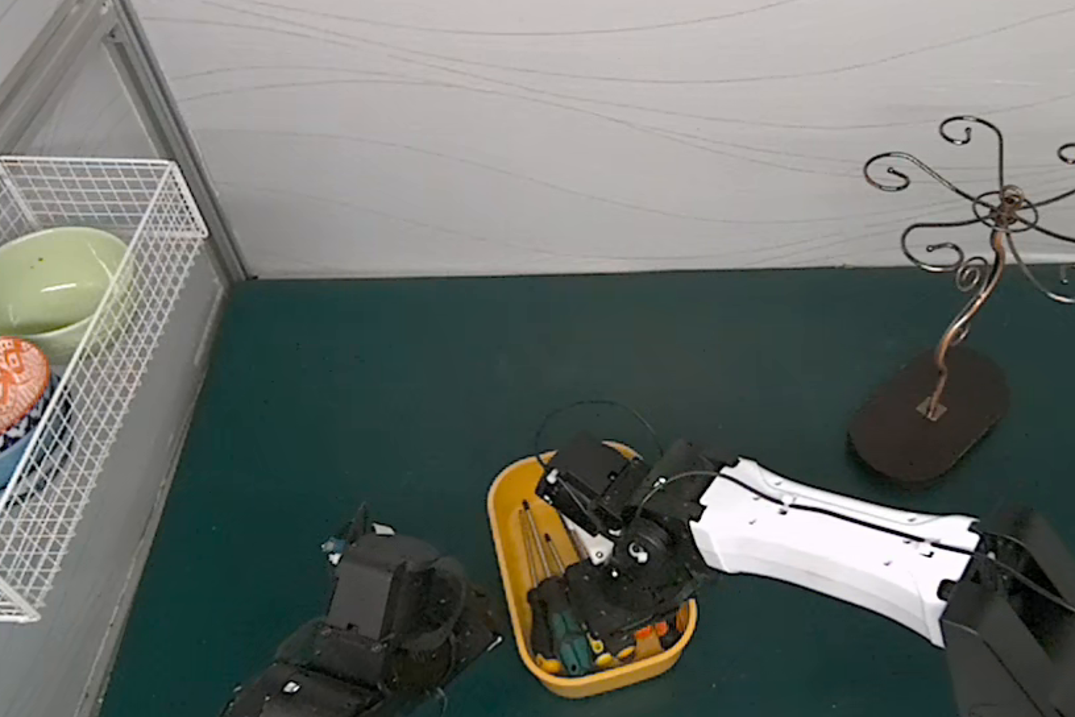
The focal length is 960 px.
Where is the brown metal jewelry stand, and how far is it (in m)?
(937, 414), 1.072 m
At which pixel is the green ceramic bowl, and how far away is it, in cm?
(48, 286), 74.9 cm
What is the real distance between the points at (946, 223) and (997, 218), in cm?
4.4
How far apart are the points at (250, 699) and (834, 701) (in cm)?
52.0
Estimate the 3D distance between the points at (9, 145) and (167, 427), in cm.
40.1
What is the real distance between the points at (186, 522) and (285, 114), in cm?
46.1
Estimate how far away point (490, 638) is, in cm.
73.8
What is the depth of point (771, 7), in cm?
99.3
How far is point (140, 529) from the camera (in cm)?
104.8
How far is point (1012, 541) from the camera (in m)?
0.539
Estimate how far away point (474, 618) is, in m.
0.741
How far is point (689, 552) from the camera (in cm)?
64.5
